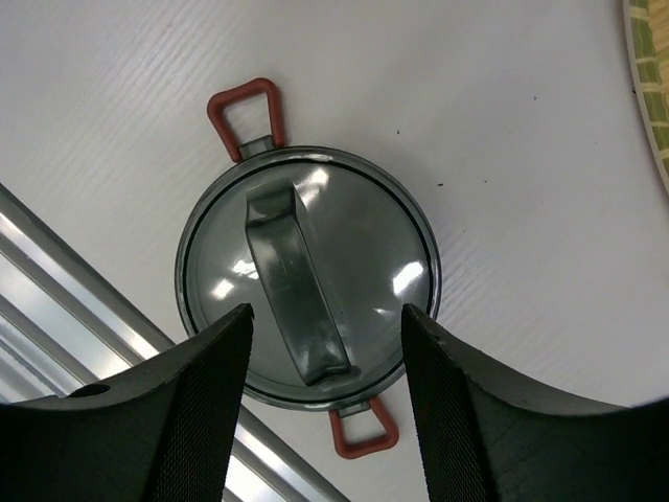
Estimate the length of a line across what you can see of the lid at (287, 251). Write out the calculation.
Real span ≈ 14.0 cm
Endpoints: (218, 179), (402, 370)
Span in pixels = √((402 - 218)² + (370 - 179)²) = 265 px
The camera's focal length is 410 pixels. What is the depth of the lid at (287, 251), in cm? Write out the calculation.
Depth = focal length × real span / span in pixels = 410 × 14.0 / 265 = 21.7 cm
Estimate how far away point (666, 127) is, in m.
0.200
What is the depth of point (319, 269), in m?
0.220
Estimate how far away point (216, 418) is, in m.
0.102
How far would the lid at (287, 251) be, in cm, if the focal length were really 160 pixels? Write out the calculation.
Depth = focal length × real span / span in pixels = 160 × 14.0 / 265 = 8.5 cm
